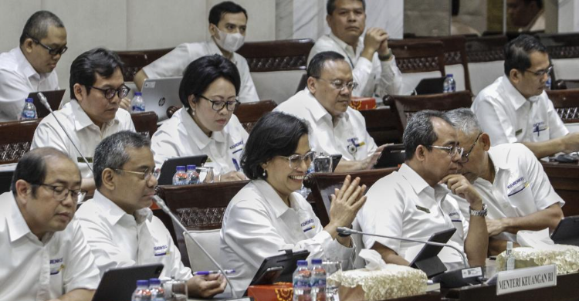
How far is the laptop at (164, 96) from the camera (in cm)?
1216.4
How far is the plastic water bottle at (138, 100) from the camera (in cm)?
1212.5
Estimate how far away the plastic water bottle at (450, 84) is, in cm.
1410.2
